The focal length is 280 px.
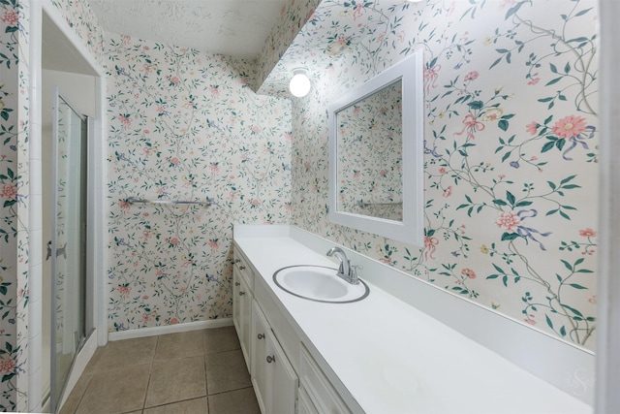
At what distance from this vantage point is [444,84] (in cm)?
97

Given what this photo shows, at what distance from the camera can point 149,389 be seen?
1.70 meters

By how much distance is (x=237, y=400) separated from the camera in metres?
1.62

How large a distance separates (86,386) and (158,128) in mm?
1794

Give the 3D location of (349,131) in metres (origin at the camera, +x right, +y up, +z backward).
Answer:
(0.22, 0.43, -1.58)

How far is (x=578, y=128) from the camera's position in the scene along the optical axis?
0.64 m

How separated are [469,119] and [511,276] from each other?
19.1 inches

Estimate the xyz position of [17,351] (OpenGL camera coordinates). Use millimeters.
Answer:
(-1101, -544, -1051)

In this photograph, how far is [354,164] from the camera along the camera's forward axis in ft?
5.06

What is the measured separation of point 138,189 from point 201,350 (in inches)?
52.1

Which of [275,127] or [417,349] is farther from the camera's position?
[275,127]

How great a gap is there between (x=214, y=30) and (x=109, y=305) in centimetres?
222

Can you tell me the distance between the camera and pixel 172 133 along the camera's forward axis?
7.32ft

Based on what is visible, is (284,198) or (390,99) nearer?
(390,99)

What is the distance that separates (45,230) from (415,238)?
235 centimetres

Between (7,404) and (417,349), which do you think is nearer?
(417,349)

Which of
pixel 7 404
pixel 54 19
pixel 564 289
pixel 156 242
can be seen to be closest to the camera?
pixel 564 289

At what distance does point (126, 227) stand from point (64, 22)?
1337 millimetres

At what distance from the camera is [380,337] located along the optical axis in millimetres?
843

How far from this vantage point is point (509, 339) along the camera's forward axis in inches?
29.9

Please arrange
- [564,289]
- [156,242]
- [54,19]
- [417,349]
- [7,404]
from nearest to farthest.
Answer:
1. [564,289]
2. [417,349]
3. [7,404]
4. [54,19]
5. [156,242]

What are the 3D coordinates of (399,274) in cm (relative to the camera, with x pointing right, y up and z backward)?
(37, -28, -115)

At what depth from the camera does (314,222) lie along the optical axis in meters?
2.04
